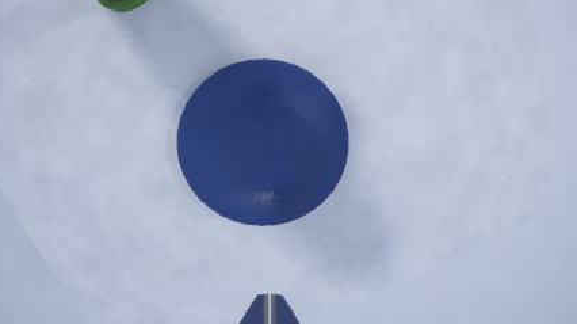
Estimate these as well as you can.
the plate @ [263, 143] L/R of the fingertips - Left.
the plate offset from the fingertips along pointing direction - 0.302 meters.
